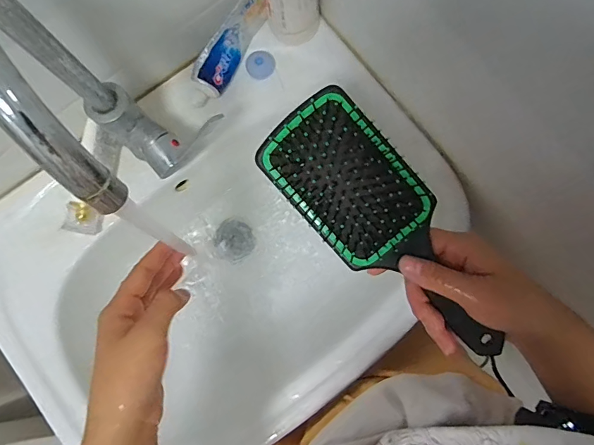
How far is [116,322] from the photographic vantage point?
0.924 feet

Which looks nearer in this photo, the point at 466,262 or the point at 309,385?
the point at 466,262

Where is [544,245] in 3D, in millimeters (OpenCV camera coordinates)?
(269, 25, 439)

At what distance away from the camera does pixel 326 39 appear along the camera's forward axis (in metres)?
0.53

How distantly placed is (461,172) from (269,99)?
0.26 metres

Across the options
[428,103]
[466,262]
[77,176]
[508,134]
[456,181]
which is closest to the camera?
[77,176]

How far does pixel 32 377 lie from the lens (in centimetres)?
48.0

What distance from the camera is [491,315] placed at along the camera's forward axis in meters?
0.27

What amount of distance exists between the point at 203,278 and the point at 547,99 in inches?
18.60

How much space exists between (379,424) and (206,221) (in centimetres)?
38.3

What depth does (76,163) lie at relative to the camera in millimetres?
220

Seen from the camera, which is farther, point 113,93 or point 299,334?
point 299,334

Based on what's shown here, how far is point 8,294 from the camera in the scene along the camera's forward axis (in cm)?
49.6

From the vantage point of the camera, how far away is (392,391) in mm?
394

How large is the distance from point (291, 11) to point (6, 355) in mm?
508

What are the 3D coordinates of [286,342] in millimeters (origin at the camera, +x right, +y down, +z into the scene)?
(-15, 170, 582)

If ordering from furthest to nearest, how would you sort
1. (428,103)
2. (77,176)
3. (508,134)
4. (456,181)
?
1. (456,181)
2. (428,103)
3. (508,134)
4. (77,176)

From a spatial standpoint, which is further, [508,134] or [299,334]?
[299,334]

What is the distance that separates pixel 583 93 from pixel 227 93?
0.38m

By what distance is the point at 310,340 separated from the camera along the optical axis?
57.2 centimetres

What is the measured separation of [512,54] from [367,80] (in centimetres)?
22.1

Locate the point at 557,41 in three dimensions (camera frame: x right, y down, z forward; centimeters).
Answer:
(18.2, -12.7, 28.3)

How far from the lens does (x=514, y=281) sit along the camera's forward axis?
276 millimetres
